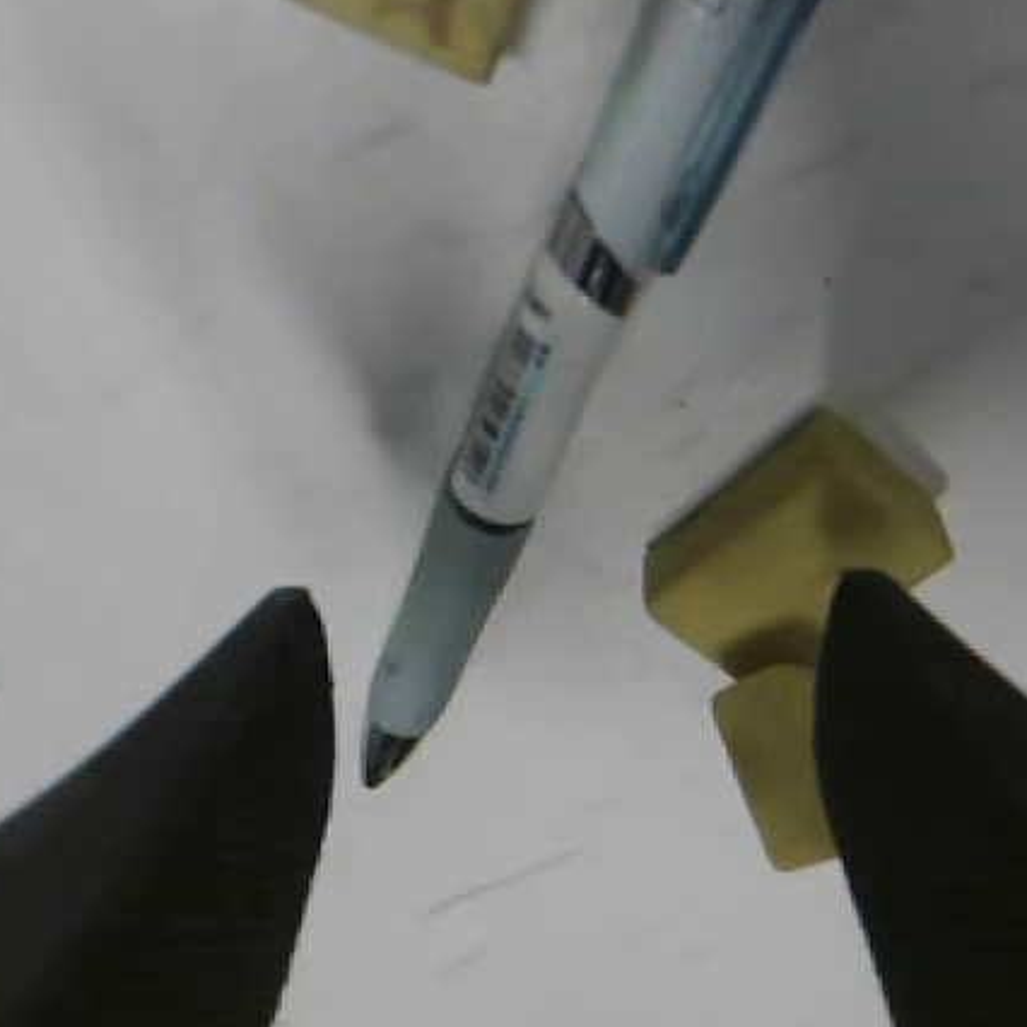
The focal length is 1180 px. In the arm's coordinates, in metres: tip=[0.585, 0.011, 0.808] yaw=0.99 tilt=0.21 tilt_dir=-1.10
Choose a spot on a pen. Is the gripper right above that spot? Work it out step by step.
Pen: at (584, 329)
Going straight down, the gripper lands at: (602, 460)
Gap right in the picture ≈ -0.002 m
Gap up in the picture ≈ 0.021 m
Picture right, in the arm's axes = (cos(yaw), sin(yaw)) = (cos(0.99), sin(0.99)) = (0.549, 0.836)
Picture up, in the arm's axes = (-sin(yaw), cos(yaw)) = (-0.836, 0.549)
Move = gap right × picture right + gap up × picture up = -0.002 × (0.549, 0.836) + 0.021 × (-0.836, 0.549) = (-0.019, 0.010) m
Target = tip + move = (0.585, 0.011) + (-0.019, 0.010) = (0.566, 0.021) m
Distance to move = √((-0.019)² + 0.010²) = 0.021 m
Lined up (within 0.02 m)? 0.021 ≥ 0.02, so no
